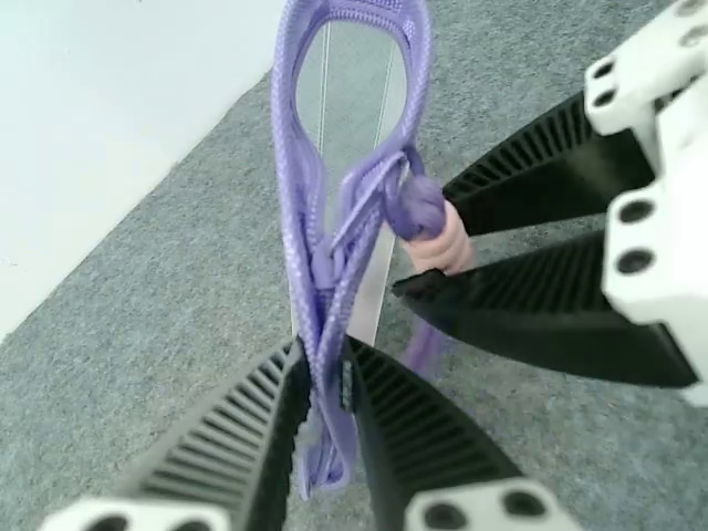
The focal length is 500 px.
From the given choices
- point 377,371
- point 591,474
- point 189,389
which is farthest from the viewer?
point 189,389

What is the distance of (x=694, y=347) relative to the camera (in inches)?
3.07

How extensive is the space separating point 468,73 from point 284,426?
398mm

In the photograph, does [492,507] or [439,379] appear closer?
[492,507]

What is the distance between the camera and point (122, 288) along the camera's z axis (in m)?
0.418

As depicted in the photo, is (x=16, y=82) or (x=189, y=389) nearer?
(x=189, y=389)

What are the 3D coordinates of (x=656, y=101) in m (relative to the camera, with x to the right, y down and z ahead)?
(0.062, -0.033, 0.102)

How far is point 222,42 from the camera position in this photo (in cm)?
50.2

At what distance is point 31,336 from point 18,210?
10.6 cm

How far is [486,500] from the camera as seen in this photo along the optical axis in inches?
2.81

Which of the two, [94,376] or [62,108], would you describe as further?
[62,108]

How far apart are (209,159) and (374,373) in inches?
16.68

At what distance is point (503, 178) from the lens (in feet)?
0.433

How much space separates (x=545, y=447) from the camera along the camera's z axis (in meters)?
0.239

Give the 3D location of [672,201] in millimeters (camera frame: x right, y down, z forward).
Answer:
(51, -10, 80)

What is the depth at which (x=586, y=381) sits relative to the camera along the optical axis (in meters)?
0.250

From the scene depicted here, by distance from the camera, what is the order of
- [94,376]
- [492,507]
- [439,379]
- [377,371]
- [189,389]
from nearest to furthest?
[492,507] < [377,371] < [439,379] < [189,389] < [94,376]

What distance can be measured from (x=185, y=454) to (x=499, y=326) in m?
0.065

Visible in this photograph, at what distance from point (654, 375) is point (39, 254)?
0.477 metres

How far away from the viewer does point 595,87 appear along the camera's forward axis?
113 millimetres

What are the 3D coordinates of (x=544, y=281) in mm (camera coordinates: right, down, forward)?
(39, 3, 101)

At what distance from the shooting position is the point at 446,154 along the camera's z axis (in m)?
0.377

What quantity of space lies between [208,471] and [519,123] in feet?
1.155
